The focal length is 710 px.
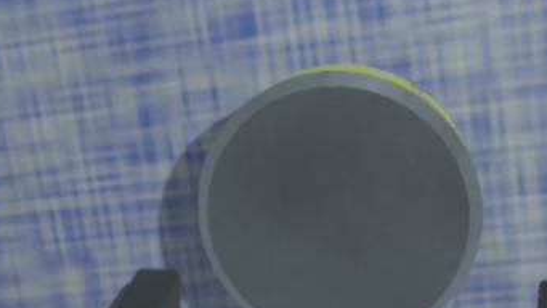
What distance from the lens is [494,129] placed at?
0.756ft

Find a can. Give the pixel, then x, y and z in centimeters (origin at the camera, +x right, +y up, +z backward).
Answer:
(340, 207), at (2.0, -1.6, -20.8)

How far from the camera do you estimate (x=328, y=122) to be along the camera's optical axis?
0.669 feet

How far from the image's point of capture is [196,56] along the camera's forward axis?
243 millimetres

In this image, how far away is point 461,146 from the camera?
0.202 metres

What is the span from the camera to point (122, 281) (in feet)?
0.865

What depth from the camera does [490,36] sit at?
0.225 m

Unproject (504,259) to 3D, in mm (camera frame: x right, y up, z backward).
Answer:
(77, -35, -238)

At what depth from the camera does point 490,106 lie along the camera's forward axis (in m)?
0.229

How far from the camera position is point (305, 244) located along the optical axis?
21.2 cm
